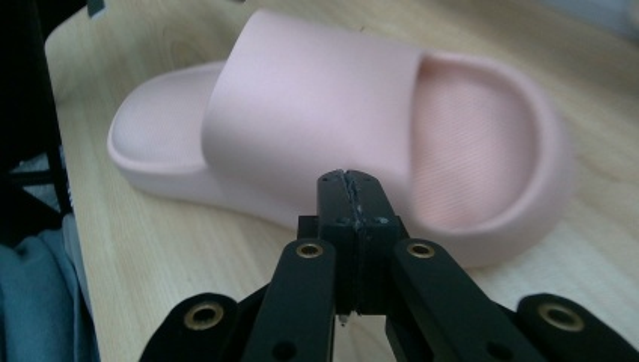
**Question:** Is pixel (x=223, y=186) in excess of 25 centimetres from the lens?
**Answer:** Nope

**Question:** Camera distance of pixel (x=627, y=122)? Reply in plain English.
**Answer:** The depth at pixel (x=627, y=122) is 14.8 centimetres.

**Question:** Depth to pixel (x=501, y=73), please. Reply in plain English.
**Answer:** The distance from the camera to pixel (x=501, y=73) is 13.8 centimetres.

**Question:** What's the depth to pixel (x=241, y=213)? Reply in plain English.
**Answer:** Pixel (x=241, y=213) appears at a camera distance of 19.1 centimetres.

**Question:** Is pixel (x=487, y=220) nearer to the camera than pixel (x=608, y=18), or the other way round? Reply in plain English.
**Answer:** From the camera's viewpoint, the closer of pixel (x=608, y=18) and pixel (x=487, y=220) is pixel (x=487, y=220).

**Question:** From the camera, how far is pixel (x=565, y=116)? Reply in plain English.
**Answer:** The range from the camera to pixel (x=565, y=116) is 15.8 centimetres.

**Question:** Please estimate how far pixel (x=565, y=116) lies from pixel (x=241, y=213). Reply in plain English.
**Answer:** Pixel (x=565, y=116) and pixel (x=241, y=213) are 17.5 centimetres apart.

